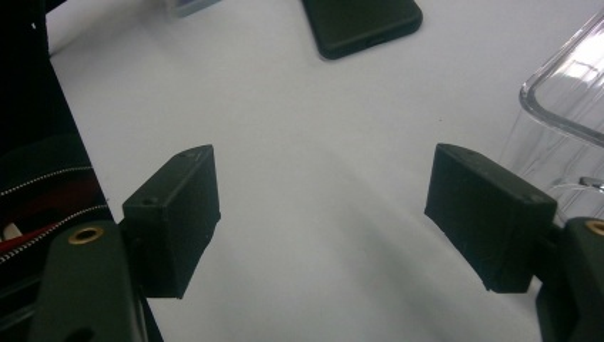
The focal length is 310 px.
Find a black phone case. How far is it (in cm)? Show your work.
Location: (353, 24)
Edge pixels: (312, 29), (416, 29)
Span in the image = 416 - 312 = 104 px
Actual span ≈ 7.7 cm
Depth = focal length · actual span / span in the image = 310 · 7.7 / 104 = 23.0 cm
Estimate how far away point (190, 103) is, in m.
0.248
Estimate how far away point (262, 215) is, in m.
0.176
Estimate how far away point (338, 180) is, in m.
0.175
